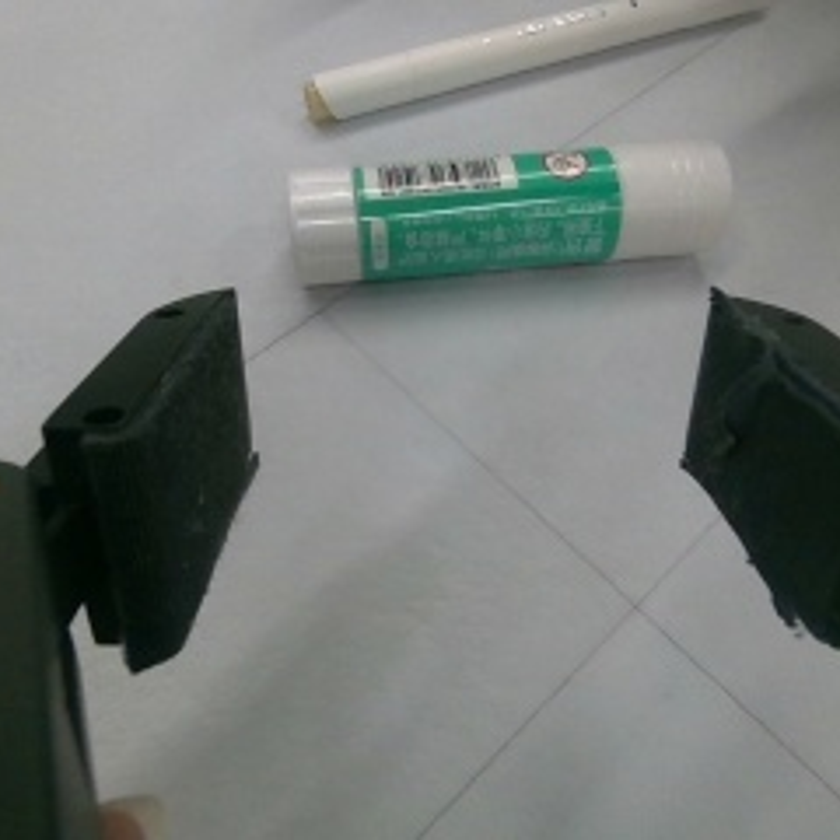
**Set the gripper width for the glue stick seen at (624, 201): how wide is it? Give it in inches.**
0.9

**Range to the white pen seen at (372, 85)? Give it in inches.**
7.9

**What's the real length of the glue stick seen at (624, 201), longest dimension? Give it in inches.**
3.7

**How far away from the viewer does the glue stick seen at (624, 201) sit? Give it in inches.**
6.4

